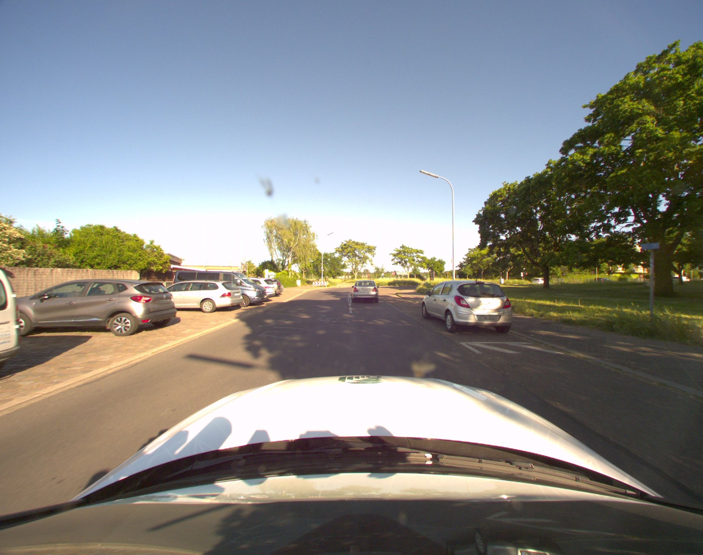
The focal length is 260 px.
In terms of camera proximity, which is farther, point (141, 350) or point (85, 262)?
point (85, 262)

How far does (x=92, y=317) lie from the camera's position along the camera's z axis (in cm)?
720

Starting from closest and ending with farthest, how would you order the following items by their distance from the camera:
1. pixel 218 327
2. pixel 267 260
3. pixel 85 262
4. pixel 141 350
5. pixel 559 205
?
pixel 141 350 → pixel 218 327 → pixel 85 262 → pixel 559 205 → pixel 267 260

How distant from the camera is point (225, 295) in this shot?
1205 centimetres

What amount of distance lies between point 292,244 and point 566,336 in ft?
127

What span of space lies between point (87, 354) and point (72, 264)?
9.90 meters

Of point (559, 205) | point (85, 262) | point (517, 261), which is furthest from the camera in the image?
point (517, 261)

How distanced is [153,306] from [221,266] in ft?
96.9

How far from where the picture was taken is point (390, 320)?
9564 millimetres

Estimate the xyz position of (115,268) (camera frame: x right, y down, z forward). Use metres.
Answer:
(-12.96, -0.42, 14.16)

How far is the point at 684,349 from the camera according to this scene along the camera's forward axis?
5.28 m

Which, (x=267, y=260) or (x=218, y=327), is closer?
(x=218, y=327)

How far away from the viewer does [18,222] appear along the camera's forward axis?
498 inches

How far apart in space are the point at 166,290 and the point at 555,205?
113 ft

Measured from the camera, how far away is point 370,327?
824cm

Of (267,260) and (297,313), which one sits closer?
(297,313)

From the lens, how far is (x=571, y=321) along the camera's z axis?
8.28 m

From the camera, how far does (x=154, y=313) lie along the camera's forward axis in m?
7.71

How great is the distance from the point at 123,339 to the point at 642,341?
12614mm

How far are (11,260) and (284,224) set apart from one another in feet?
120

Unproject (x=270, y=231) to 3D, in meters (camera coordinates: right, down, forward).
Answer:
(-15.74, -7.95, 48.08)

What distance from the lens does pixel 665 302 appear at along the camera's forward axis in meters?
14.8

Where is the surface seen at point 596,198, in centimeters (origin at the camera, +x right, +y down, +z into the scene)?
(1752, -557, 1916)
